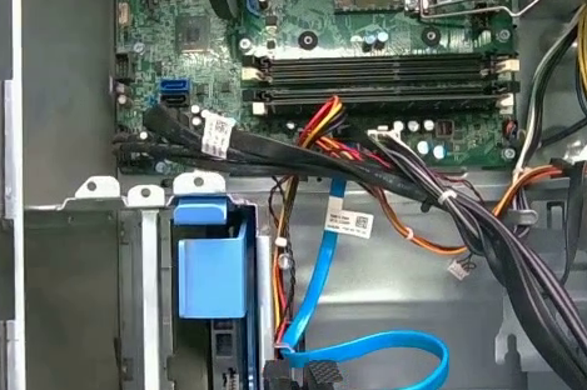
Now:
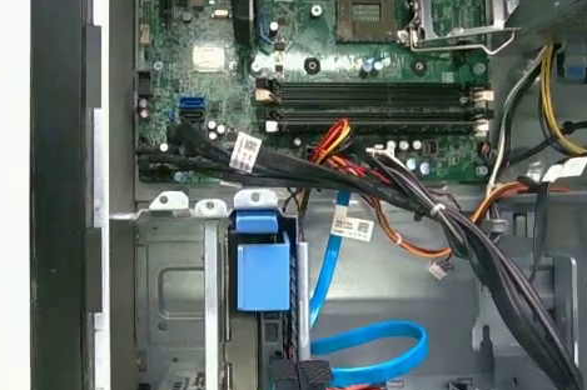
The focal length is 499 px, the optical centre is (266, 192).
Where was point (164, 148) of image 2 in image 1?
[144, 136]
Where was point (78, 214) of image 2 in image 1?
out of view
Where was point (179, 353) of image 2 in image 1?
hidden
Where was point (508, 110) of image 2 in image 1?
[539, 82]
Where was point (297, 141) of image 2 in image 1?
[290, 125]
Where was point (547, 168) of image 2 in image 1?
[584, 146]
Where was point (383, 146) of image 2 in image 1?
[388, 128]
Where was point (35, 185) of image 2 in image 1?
out of view
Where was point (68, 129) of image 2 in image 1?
out of view
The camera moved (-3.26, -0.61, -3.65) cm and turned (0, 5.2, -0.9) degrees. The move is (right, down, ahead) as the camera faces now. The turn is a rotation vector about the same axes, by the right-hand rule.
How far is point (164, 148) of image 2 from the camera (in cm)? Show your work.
Match in image 1: (144, 136)
Lens distortion: small
Without the rotation = (144, 136) rotated by (0, -5.2, 0.9) degrees = (96, 132)
Parallax in x = 96 - 164 = -68 px
Pixels from centre = 96 - 266 = -170 px
Depth = (focal length * move right - pixels from centre * move ahead) / parallax = (499 * (-3.26) - (-170) * (-3.65)) / (-68) = (-1626.74 - 620.5) / (-68) = -2247.24 / (-68) = 33.0 cm
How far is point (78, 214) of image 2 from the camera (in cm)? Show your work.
Match in image 1: out of view, so can't triangulate
Depth by eye ~ 17.9 cm
